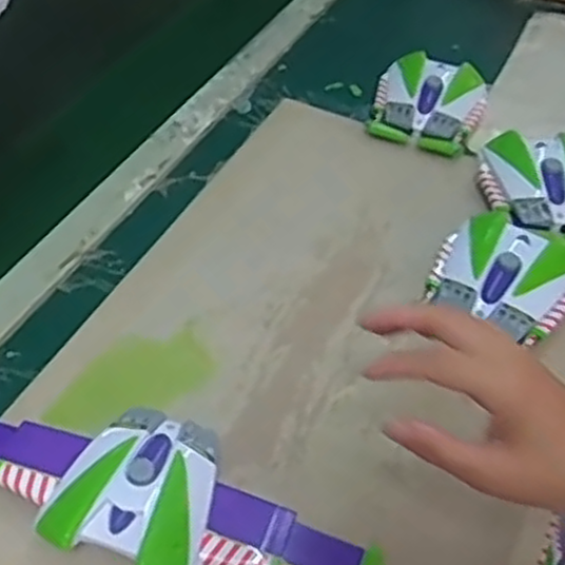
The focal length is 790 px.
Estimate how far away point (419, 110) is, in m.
0.777
